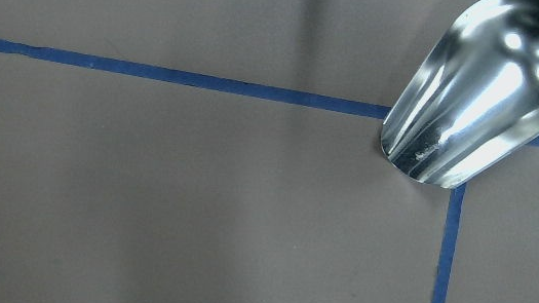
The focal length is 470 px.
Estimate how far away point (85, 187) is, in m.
0.36
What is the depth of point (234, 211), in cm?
35.8
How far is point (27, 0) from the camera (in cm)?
36.2
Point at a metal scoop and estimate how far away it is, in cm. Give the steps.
Pixel: (499, 79)
Edge pixels: (453, 22), (531, 139)
Span in pixels = sqrt((531 - 453)**2 + (139 - 22)**2) = 141 px
True span ~ 9.5 cm
Distance = focal length * true span / span in pixels = 470 * 9.5 / 141 = 31.7 cm
